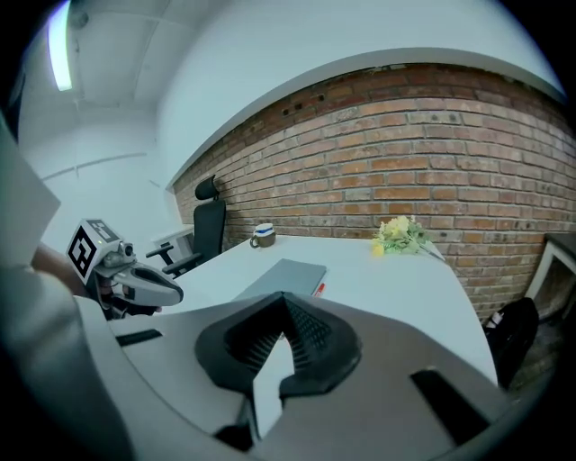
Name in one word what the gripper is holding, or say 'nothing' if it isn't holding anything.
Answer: Nothing
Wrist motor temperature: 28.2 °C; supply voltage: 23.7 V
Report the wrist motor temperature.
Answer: 28.2 °C
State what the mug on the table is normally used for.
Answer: It is normally used for drinking hot beverages such as coffee or tea.
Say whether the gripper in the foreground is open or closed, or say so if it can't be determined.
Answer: It can't be clearly determined from this view whether the gripper is open or closed.
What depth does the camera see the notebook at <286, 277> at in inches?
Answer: 13.2 inches
